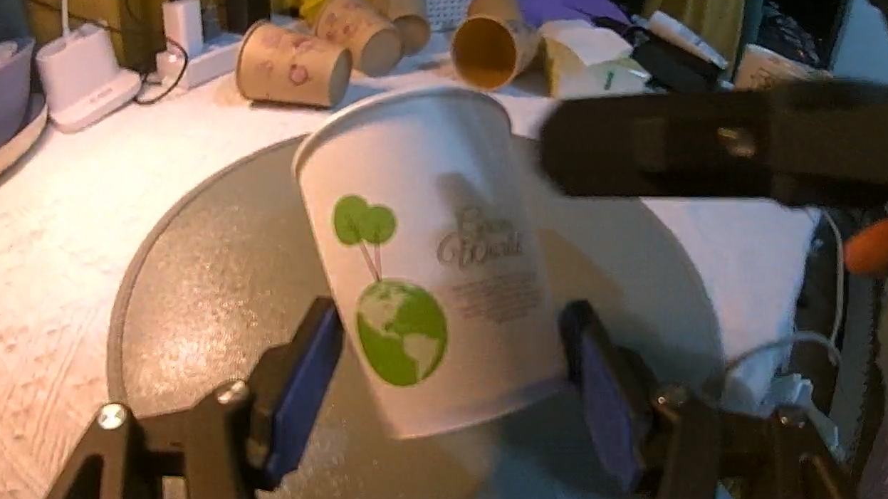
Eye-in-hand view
If the white cup near (x=425, y=235) should be pushed toward the brown paper cup near (x=283, y=65), do the fingers go on its left or right side in the camera image?
Answer: Right.
Suppose each object is pasted where the other one was. Is the white cup near (x=425, y=235) now to the right or left of the brown paper cup near (x=283, y=65)?
Answer: Left.
Pulled directly away from the camera, would the white cup near (x=425, y=235) lead the way ahead of the power strip near (x=220, y=53)?
Answer: No.
